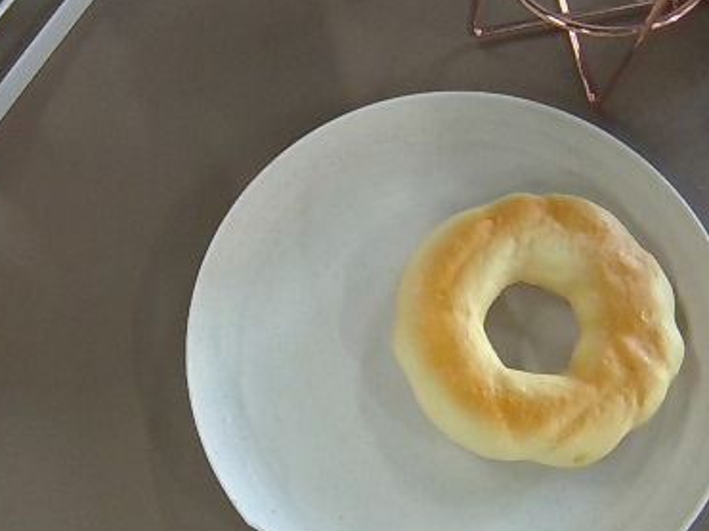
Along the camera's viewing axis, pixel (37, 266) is 14.1 in out.
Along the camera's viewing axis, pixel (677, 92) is 15.1 in out.
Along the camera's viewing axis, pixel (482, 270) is 12.8 in out.
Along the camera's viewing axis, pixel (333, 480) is 13.0 in out.
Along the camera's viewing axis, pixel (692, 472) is 12.6 in out.
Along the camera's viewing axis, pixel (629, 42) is 15.3 in out.
